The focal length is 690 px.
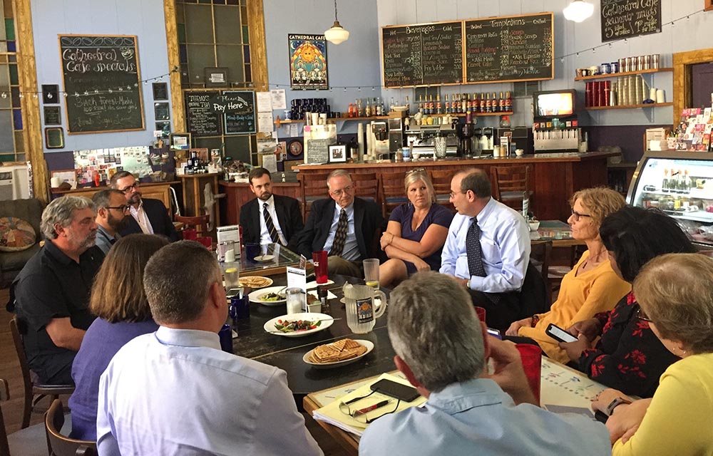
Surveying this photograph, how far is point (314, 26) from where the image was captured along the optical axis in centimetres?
1082

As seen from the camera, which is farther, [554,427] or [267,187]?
[267,187]

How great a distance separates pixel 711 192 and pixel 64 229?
11.1 ft

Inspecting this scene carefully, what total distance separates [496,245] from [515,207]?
4202mm

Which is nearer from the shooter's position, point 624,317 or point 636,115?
point 624,317

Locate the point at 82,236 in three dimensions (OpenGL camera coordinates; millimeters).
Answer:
(-1385, -41, -3498)

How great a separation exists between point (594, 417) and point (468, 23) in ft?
29.8

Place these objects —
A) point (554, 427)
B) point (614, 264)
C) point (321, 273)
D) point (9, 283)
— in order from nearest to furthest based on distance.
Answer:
point (554, 427) → point (614, 264) → point (321, 273) → point (9, 283)

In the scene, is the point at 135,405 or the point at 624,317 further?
the point at 624,317

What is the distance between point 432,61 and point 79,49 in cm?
501

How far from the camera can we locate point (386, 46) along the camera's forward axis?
10.7m

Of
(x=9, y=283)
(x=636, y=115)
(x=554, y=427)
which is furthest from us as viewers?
(x=636, y=115)

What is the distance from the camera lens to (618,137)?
30.8 ft

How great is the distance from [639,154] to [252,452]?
28.0 ft

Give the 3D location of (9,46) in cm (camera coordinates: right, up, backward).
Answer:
(-453, 237, -905)

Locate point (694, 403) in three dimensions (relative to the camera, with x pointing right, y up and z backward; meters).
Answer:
(0.76, -0.40, -1.56)

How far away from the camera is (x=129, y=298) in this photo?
226 centimetres

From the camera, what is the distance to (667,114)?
8.73 meters

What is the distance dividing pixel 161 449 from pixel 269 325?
3.99 feet

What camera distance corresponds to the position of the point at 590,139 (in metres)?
9.82

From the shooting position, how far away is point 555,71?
1002 centimetres

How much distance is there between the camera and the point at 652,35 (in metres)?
8.72

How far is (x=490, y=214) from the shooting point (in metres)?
3.99
